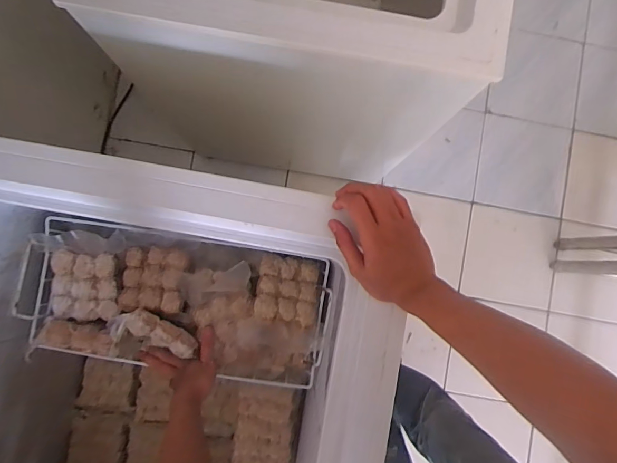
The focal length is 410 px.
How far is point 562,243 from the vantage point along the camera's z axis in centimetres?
128.0

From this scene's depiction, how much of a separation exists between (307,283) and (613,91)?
4.383 feet

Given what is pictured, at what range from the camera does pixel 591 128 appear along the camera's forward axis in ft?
4.470

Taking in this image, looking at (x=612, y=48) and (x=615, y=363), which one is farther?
(x=612, y=48)

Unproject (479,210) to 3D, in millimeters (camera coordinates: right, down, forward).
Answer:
(553, -69, 1325)

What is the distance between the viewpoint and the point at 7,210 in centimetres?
61.4

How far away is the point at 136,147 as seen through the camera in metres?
1.348

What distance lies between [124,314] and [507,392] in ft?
1.910

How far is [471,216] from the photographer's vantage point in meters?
1.328

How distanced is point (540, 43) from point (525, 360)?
1.430m

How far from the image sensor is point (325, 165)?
1.190 m

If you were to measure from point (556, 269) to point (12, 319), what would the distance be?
1.425m

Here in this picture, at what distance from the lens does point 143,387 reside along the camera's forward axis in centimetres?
96.2

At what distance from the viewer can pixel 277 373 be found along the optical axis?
31.62 inches

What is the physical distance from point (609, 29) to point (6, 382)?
193.6cm

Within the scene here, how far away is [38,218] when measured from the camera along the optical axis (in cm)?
66.8

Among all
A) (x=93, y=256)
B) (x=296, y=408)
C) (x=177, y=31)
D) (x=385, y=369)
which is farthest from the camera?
(x=296, y=408)

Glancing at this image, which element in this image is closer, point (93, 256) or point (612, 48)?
point (93, 256)

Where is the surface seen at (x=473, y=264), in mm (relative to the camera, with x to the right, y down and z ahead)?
(531, 108, 1321)

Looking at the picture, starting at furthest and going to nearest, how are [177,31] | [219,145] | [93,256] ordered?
[219,145]
[93,256]
[177,31]

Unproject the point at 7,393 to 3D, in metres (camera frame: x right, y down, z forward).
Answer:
(-0.505, 0.271, 0.688)

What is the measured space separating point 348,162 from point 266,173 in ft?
1.035

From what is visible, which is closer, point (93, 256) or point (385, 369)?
point (385, 369)
